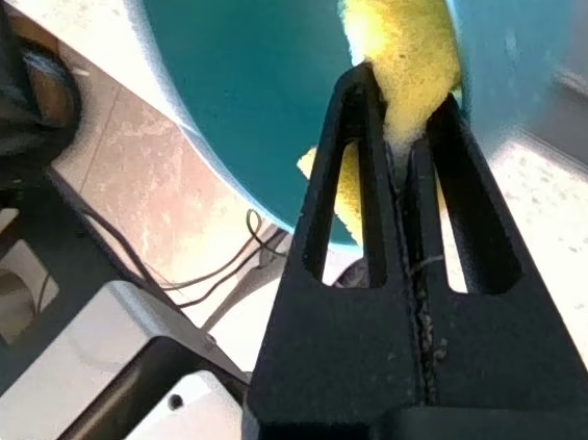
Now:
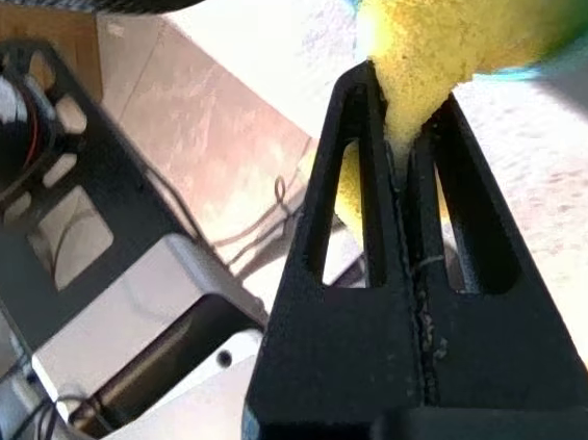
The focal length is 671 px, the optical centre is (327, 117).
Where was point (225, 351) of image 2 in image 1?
[175, 394]
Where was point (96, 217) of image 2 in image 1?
[42, 268]
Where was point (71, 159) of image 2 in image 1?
[11, 212]
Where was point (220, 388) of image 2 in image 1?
[160, 436]
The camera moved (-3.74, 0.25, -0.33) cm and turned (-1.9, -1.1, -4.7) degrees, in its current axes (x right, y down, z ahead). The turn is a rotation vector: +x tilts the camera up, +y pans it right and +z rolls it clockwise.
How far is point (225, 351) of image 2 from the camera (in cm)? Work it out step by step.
Match in image 1: (175, 394)
Lens distortion: small
Corrected for the turn = (175, 394) rotated by (1.9, 1.1, 4.7) degrees = (169, 355)
Disparity in x = 169 - 225 = -56 px
Pixels from centre = 169 - 327 = -158 px
Depth = (focal length · move right - pixels from centre · move ahead) / disparity = (671 · (-3.74) - (-158) · (-0.33)) / (-56) = (-2509.54 - 52.14) / (-56) = -2561.68 / (-56) = 45.7 cm
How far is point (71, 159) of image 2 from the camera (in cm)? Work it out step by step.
Match in image 1: (11, 212)
Lens distortion: small
Corrected for the turn = (11, 212) rotated by (1.9, 1.1, 4.7) degrees = (22, 163)
Disparity in x = 22 - 71 = -49 px
Pixels from centre = 22 - 327 = -305 px
Depth = (focal length · move right - pixels from centre · move ahead) / disparity = (671 · (-3.74) - (-305) · (-0.33)) / (-49) = (-2509.54 - 100.65) / (-49) = -2610.19 / (-49) = 53.3 cm
